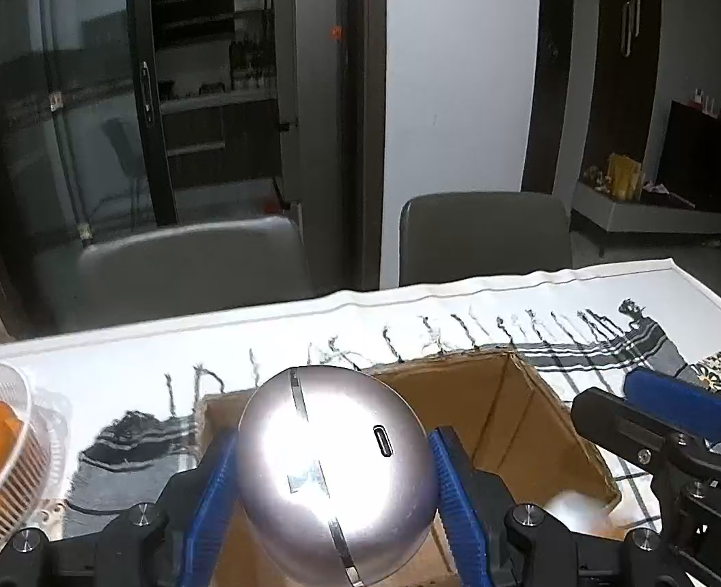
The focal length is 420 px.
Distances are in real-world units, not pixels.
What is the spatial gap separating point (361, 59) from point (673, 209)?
2.453m

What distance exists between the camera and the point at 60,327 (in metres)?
1.477

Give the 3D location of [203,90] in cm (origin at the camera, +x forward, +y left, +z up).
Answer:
(291.7, 121.9, 164.7)

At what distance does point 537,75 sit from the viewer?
52.63 inches

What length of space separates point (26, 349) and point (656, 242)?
3.317 meters

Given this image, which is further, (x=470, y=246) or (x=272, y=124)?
(x=272, y=124)

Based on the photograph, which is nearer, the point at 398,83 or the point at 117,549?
the point at 117,549

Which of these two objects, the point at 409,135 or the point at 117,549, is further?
the point at 409,135

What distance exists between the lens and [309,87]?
1.396 meters

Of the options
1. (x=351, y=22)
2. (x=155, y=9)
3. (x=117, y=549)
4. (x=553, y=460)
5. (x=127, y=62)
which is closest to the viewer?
(x=117, y=549)

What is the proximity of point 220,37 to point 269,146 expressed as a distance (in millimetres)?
1046

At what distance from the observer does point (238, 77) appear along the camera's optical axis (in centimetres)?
299.9

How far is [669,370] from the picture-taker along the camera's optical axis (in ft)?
1.586

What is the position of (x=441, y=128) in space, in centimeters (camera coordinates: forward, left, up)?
(136.4, -28.3, 57.1)

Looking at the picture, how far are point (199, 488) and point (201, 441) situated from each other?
0.538ft

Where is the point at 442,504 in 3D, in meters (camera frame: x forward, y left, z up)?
(0.093, -0.021, -0.051)

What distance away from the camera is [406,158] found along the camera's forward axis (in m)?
1.396

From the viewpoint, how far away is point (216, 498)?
0.255 ft

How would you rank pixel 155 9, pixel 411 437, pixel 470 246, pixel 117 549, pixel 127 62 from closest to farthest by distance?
pixel 117 549, pixel 411 437, pixel 470 246, pixel 127 62, pixel 155 9

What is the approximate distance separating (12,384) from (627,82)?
326.5cm

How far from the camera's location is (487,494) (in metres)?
0.081

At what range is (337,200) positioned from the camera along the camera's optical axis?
165.9 centimetres

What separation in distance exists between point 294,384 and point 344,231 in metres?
1.663
